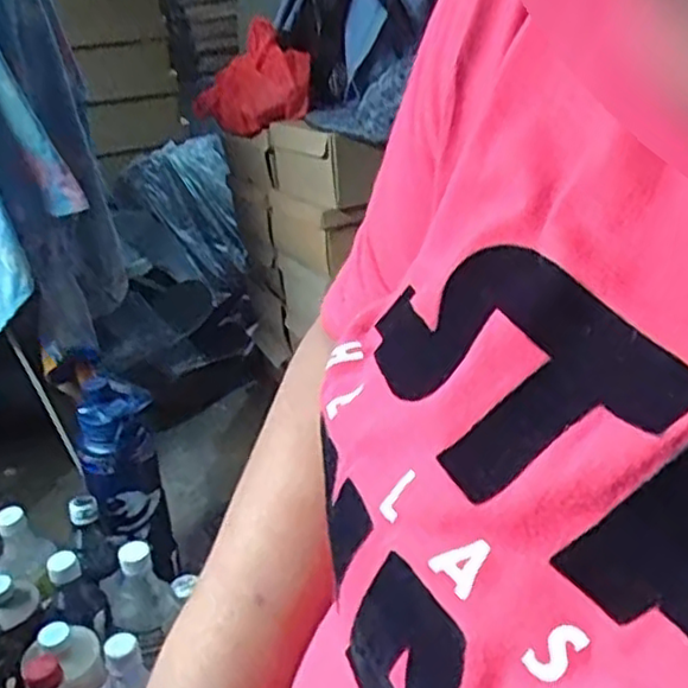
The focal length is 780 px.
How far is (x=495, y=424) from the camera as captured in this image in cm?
17.4

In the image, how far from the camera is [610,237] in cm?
17.9

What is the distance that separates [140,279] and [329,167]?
0.580 metres

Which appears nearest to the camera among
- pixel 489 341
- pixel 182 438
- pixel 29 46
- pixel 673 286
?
pixel 673 286

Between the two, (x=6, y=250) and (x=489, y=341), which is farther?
(x=6, y=250)

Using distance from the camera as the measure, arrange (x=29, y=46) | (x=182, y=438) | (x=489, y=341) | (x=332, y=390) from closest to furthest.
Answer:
(x=489, y=341), (x=332, y=390), (x=29, y=46), (x=182, y=438)

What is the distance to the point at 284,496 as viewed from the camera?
0.320 meters

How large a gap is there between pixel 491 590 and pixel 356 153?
0.941 meters

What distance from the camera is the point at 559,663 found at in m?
0.147

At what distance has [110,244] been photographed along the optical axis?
1086 millimetres

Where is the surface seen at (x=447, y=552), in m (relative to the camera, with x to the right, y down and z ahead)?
(0.022, 0.044, 0.167)

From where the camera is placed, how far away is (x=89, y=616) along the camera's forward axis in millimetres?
834

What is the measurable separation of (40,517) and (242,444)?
332 mm

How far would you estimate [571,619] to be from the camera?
0.488 ft

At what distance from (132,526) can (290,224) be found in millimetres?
495

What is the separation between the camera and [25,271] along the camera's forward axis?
0.928 meters

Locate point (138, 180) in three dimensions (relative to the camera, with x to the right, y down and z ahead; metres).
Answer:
(-0.443, -0.351, 1.687)

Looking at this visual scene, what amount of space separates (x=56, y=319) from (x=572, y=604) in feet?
3.157

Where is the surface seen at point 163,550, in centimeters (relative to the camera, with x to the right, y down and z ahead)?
(-23.5, 26.8, 101.5)

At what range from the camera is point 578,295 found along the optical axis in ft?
0.583

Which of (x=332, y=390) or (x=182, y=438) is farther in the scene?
(x=182, y=438)

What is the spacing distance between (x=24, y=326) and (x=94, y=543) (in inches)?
12.42

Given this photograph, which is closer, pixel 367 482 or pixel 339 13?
pixel 367 482
